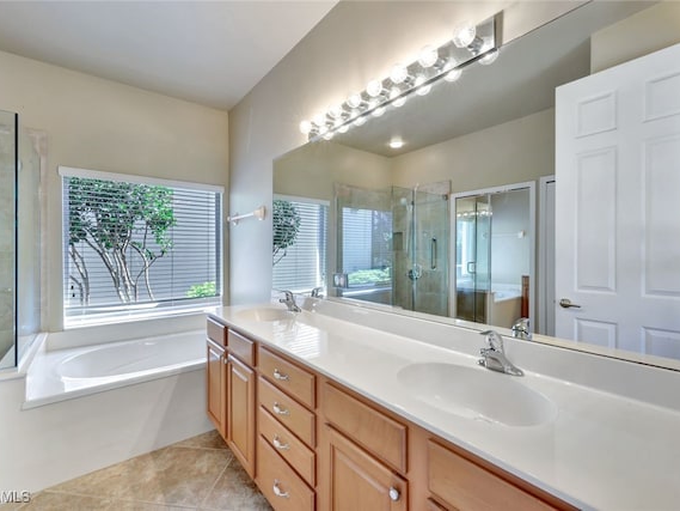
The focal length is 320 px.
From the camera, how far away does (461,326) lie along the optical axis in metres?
1.28

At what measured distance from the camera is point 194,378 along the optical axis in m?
2.16

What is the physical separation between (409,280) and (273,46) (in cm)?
187

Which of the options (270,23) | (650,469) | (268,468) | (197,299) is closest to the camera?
(650,469)

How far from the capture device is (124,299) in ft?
8.66

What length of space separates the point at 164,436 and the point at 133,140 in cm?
233

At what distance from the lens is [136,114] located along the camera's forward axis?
2.65 metres

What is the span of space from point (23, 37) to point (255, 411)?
2774 millimetres

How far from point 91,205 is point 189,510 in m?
2.28

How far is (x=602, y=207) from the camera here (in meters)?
0.95

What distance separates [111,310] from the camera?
2570 mm

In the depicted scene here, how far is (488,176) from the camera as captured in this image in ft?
4.08

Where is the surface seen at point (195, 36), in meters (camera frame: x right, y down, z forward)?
(-0.95, -1.44, 2.04)

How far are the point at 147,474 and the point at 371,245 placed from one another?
6.07ft

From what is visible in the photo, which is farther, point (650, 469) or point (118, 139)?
point (118, 139)

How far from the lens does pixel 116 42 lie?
6.80ft

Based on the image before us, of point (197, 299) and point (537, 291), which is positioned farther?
point (197, 299)

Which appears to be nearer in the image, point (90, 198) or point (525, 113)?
point (525, 113)

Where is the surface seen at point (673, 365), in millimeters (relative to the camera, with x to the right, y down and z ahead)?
(839, 278, 825)

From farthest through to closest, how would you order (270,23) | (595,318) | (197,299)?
(197,299)
(270,23)
(595,318)

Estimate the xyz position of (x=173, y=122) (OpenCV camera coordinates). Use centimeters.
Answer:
(-152, -121, 283)

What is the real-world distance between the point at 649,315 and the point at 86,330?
327 cm

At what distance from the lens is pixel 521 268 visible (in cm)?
115
